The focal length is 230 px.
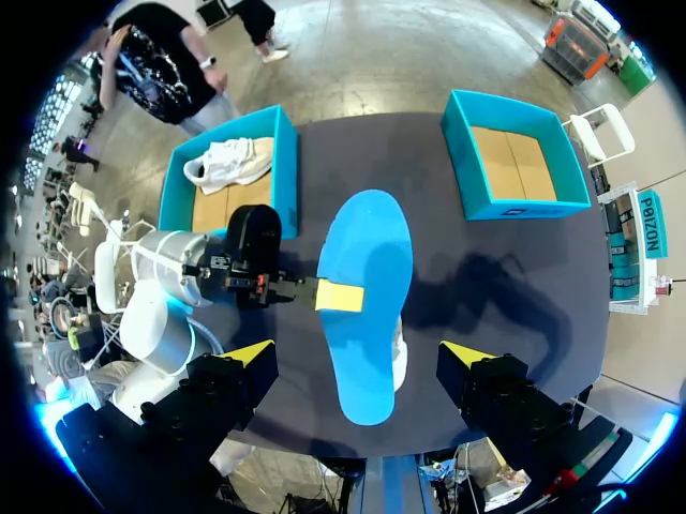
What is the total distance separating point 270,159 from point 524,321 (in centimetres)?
78.7

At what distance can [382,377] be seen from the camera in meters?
0.201

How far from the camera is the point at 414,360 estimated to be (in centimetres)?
48.8

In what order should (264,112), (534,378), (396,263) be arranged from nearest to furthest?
1. (396,263)
2. (264,112)
3. (534,378)

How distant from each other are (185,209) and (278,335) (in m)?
0.468

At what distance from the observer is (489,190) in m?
0.361

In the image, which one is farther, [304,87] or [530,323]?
[304,87]

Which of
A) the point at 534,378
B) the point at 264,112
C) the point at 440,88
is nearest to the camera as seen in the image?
the point at 264,112

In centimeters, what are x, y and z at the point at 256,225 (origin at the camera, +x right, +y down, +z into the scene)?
(-10.3, -3.9, 21.1)

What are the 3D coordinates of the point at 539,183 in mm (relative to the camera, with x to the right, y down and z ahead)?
(542, -239, 481)

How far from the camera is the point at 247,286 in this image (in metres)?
0.180

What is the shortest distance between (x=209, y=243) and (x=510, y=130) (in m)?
0.794

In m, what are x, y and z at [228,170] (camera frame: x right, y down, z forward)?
(-0.331, -0.237, 0.474)

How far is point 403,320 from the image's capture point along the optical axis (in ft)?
1.628

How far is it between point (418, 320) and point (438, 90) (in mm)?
1838

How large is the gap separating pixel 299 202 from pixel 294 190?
0.037m

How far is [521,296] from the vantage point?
47.4cm

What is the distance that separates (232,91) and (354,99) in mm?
1336

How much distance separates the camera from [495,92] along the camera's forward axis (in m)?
1.325

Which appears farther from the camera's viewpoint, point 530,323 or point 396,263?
point 530,323

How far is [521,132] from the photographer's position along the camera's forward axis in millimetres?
479

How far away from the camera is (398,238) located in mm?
209

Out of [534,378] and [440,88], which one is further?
[440,88]
